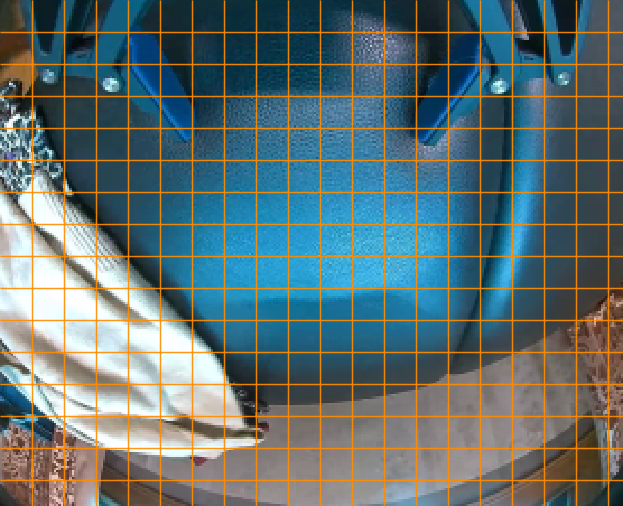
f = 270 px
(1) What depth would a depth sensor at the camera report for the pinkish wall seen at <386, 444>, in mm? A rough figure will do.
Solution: 448
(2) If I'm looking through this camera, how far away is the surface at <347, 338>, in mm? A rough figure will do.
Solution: 224
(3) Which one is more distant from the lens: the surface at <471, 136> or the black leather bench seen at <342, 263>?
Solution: black leather bench seen at <342, 263>
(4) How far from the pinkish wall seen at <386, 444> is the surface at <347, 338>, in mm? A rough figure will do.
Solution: 429
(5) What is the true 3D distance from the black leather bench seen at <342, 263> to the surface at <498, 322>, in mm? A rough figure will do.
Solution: 212
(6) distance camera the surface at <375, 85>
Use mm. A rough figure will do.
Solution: 94
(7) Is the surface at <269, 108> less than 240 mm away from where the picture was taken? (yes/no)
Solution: Yes
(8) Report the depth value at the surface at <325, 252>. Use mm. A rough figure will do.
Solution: 157
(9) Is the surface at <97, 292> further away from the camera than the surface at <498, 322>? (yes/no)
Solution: No
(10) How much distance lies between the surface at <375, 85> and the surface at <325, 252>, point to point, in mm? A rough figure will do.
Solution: 96
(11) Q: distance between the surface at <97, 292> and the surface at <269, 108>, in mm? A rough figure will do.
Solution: 169
